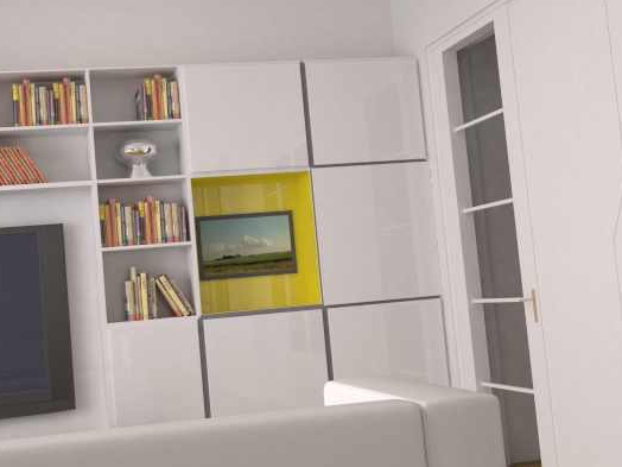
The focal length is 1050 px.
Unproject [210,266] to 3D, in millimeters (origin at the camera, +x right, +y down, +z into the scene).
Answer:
(-607, 200, 6347)

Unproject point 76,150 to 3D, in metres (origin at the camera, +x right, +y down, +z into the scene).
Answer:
(-1.40, -0.49, 6.19)

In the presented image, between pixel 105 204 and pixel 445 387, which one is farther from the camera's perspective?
pixel 105 204

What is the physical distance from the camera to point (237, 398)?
6038 mm

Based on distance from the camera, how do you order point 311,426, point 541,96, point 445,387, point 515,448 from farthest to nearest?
point 515,448, point 541,96, point 445,387, point 311,426

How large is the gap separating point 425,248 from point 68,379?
2.25 meters

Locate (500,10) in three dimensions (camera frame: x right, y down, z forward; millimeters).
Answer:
(961, -1136, 5368)

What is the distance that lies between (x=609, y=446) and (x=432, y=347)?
176cm

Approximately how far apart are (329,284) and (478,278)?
2.83 feet

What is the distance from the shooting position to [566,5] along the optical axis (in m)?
4.76

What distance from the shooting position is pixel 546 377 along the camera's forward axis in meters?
5.21

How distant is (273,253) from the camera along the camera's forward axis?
6456 mm

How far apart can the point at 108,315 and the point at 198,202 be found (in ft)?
2.84

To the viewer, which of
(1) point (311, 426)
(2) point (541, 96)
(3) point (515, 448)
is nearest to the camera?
(1) point (311, 426)

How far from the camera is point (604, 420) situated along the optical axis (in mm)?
4744

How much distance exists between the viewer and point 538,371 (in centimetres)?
529

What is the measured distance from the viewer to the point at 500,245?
637cm

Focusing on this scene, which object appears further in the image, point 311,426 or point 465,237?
point 465,237

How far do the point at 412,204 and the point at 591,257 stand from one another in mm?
1807

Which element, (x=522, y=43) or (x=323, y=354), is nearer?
(x=522, y=43)

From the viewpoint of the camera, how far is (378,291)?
6.31m

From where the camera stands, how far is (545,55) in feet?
16.3

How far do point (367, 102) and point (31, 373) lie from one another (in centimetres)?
254
